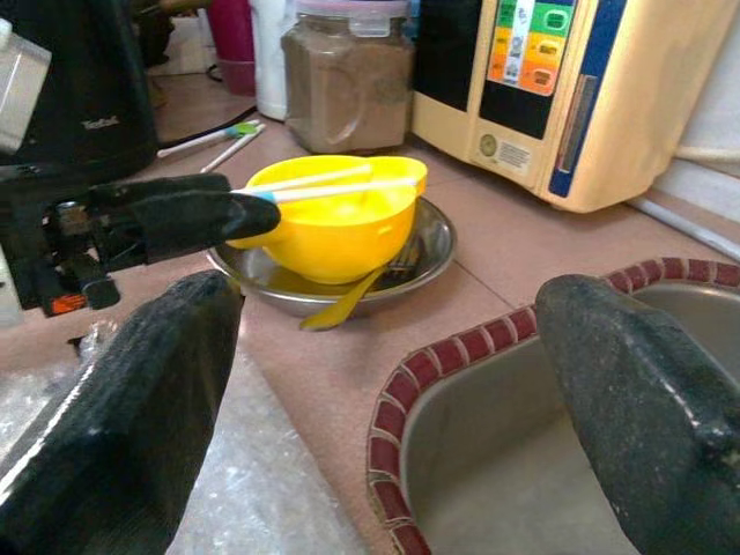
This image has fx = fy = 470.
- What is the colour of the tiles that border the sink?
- The tiles bordering the sink are dark red.
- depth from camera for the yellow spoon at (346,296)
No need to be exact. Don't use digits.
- ten inches
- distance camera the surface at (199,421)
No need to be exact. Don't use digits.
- three inches
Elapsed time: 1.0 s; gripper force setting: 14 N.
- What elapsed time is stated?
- 1.0 s
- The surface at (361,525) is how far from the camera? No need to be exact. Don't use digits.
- seven inches
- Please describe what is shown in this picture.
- The picture shows a kitchen counter where a bowl rests on a metal dish beside a sink, with a jar and appliances behind it and dark gripper parts in the foreground.
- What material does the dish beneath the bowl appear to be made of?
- The dish appears to be made of metal.
